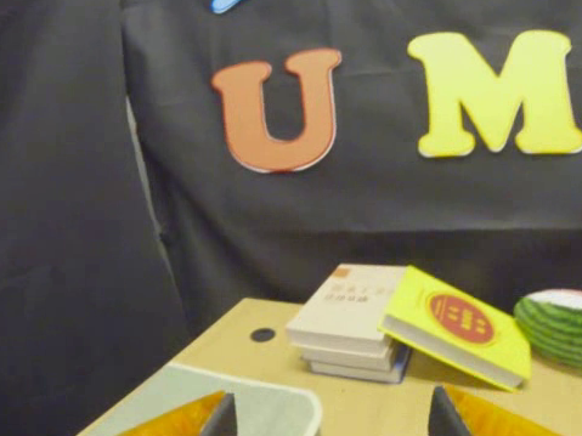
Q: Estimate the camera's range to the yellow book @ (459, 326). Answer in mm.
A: 553 mm
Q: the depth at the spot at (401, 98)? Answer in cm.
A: 73.7 cm
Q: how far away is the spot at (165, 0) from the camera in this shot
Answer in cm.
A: 89.6 cm
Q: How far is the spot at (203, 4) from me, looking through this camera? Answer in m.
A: 0.861 m
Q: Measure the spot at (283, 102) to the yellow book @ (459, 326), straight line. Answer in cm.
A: 64.1 cm
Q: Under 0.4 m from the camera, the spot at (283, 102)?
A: no
